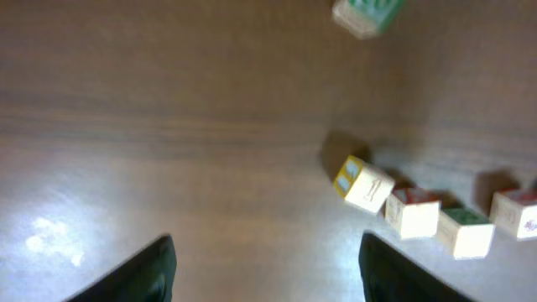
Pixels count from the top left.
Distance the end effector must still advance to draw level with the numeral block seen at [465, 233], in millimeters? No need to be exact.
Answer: 105 mm
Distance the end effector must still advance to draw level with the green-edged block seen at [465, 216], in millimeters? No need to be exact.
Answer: 121 mm
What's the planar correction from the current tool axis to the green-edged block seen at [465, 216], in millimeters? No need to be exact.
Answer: right 175 mm / down 86 mm
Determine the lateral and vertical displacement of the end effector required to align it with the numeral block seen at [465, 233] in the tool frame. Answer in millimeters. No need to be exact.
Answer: right 166 mm / down 91 mm
